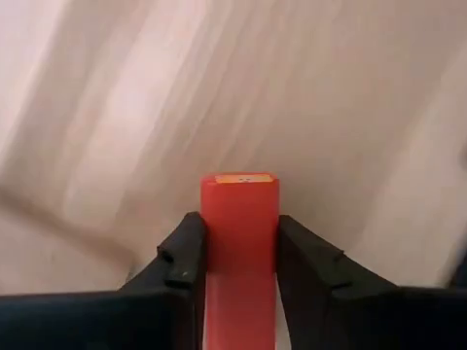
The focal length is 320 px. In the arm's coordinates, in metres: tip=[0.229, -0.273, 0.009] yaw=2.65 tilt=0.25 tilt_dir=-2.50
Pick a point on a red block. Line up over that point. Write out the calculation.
Red block: pixel (238, 210)
Where the gripper would land: (239, 233)
Gap right in the image ~ -0.003 m
Gap up in the image ~ 0.011 m
Image right, in the arm's axes = (cos(yaw), sin(yaw)) = (cos(2.65), sin(2.65)) = (-0.882, 0.472)
Image up, in the arm's axes = (-sin(yaw), cos(yaw)) = (-0.472, -0.882)
Move = gap right * image right + gap up * image up = -0.003 * (-0.882, 0.472) + 0.011 * (-0.472, -0.882) = (-0.003, -0.011) m
Goal = tip + move = (0.229, -0.273) + (-0.003, -0.011) = (0.226, -0.284) m
Distance to move = sqrt((-0.003)**2 + (-0.011)**2) = 0.011 m
Lined up already (within 0.02 m)? 0.011 < 0.02, so yes
